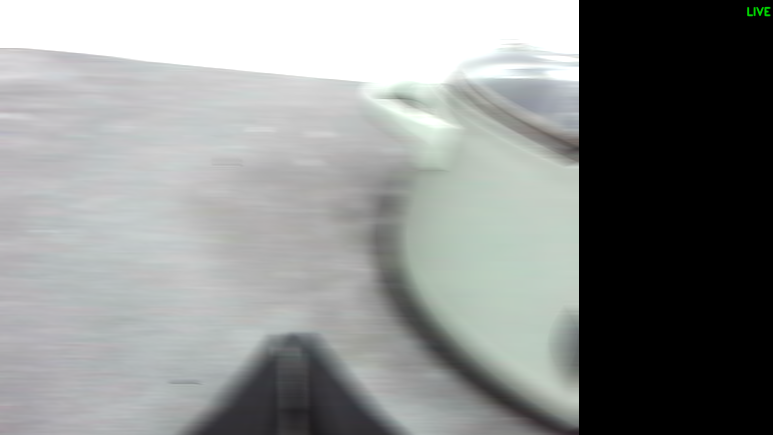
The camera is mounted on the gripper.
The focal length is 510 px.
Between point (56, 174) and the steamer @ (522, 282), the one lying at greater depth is point (56, 174).
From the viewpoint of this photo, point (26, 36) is 69.6 centimeters away.
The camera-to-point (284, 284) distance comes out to 33.1 centimeters.
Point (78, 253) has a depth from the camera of 33.9 centimeters.
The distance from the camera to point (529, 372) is 23.1 centimeters.
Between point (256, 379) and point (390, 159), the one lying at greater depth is point (390, 159).
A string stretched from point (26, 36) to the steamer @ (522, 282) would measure 70.8 centimeters.
